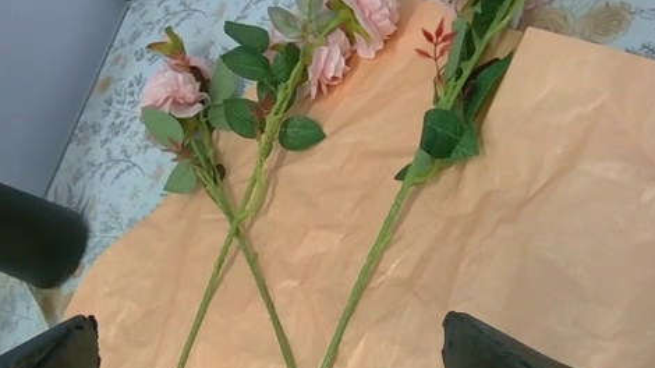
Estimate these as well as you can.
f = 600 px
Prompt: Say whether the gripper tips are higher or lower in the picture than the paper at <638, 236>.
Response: The gripper tips are lower in the picture.

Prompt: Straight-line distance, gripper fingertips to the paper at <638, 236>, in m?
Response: 0.231 m away.

